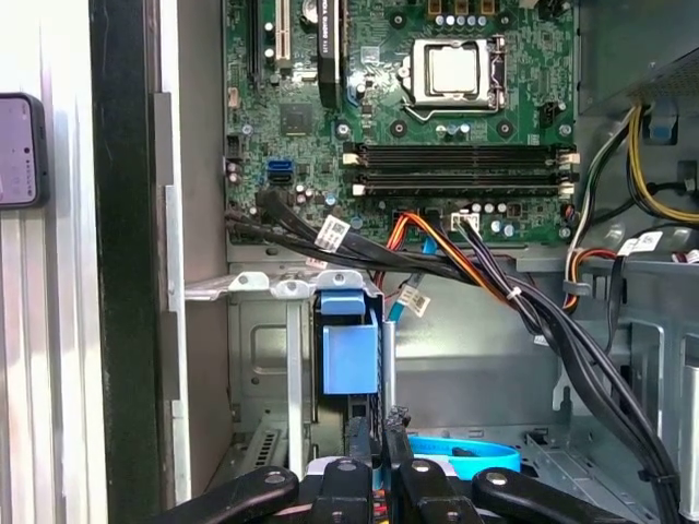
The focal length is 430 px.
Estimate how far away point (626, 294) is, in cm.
25.0
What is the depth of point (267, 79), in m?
0.296
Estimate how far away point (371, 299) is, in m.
0.173
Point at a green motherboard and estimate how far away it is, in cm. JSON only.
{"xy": [282, 124], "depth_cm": 29.7}
